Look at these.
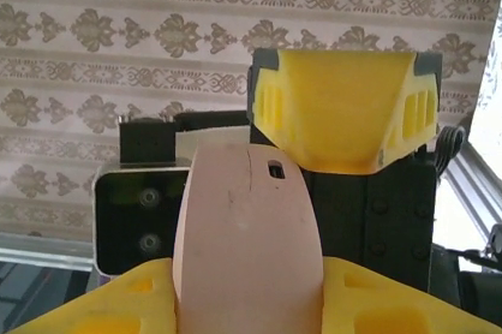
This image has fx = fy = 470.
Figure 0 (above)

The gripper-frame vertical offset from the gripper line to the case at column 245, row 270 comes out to 12 mm up.
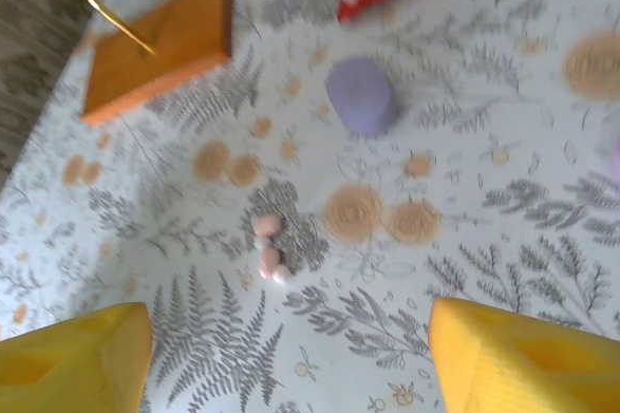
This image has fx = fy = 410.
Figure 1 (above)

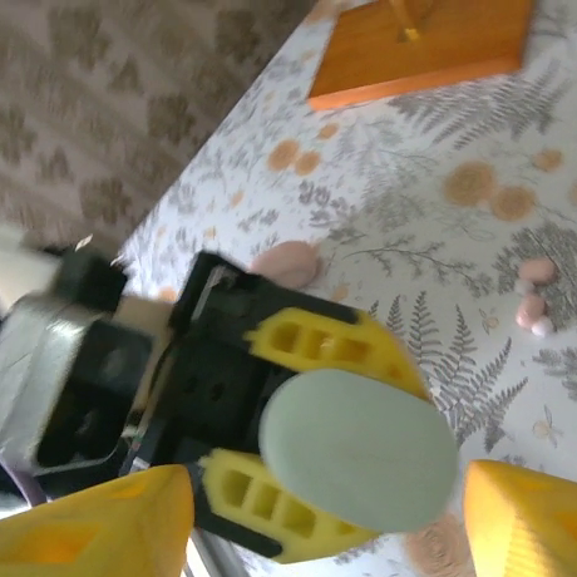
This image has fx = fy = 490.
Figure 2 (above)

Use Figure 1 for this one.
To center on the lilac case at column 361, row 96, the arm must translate right.
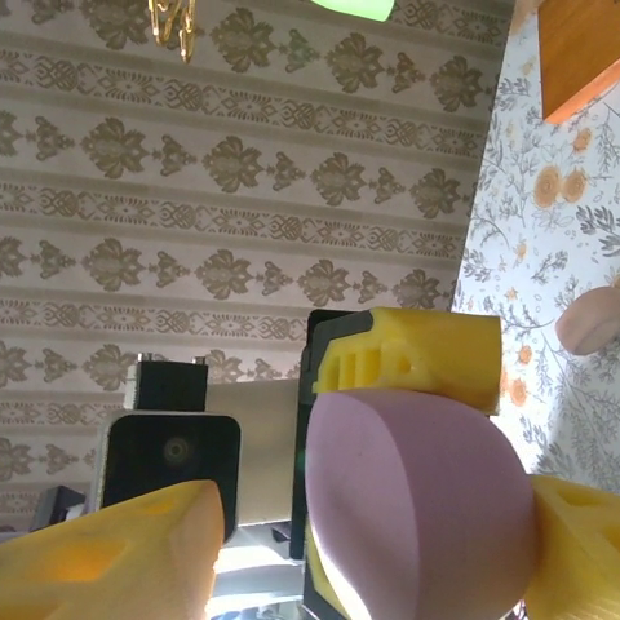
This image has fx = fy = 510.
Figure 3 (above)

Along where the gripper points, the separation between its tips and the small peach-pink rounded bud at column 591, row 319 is 253 mm.
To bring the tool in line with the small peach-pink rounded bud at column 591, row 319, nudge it right.
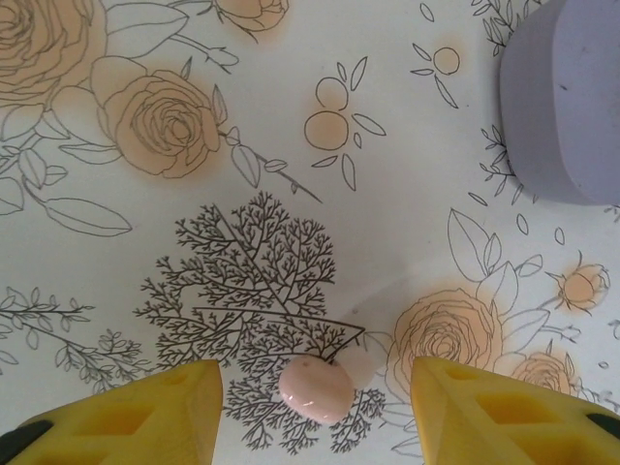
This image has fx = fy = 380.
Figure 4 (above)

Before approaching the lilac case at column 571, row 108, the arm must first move 63 mm right and 60 mm up.
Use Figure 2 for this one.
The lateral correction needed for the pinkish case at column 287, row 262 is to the left.
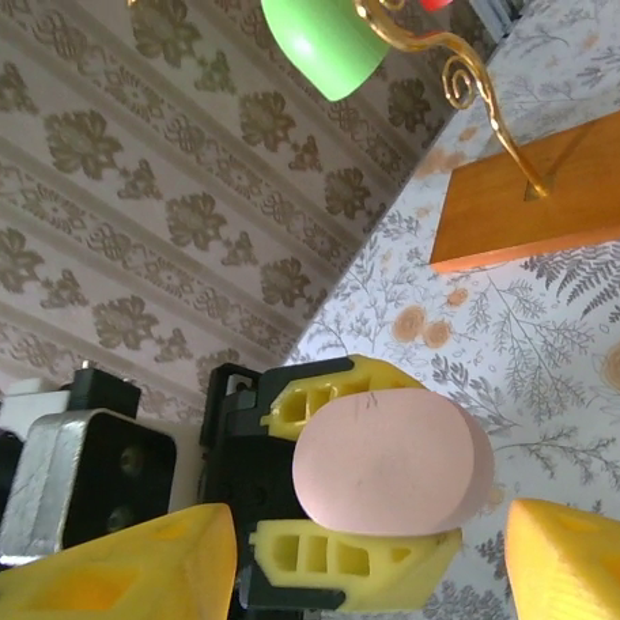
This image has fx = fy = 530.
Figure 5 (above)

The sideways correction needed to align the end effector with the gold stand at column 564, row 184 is 169 mm right.
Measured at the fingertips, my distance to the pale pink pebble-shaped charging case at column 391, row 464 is 53 mm.
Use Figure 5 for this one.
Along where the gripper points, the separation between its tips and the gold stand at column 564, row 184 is 379 mm.
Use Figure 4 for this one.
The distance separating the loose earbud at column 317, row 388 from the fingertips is 12 mm.
